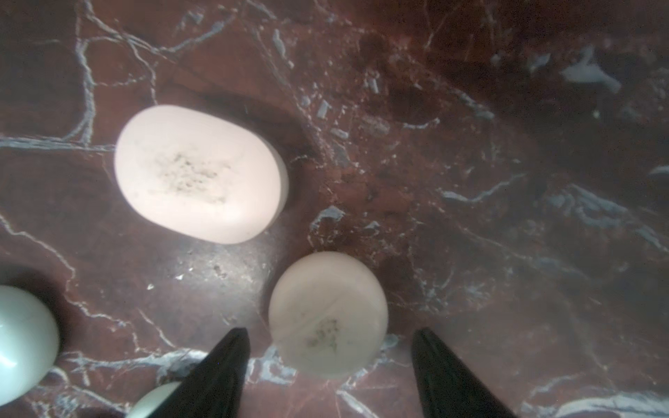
Tell me the up/down offset of the round-looking peach-pink case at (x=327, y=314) relative to the end effector's line of sight in the wrist image. In inches, please. Leave out the unit. Count up as positive.
0.5
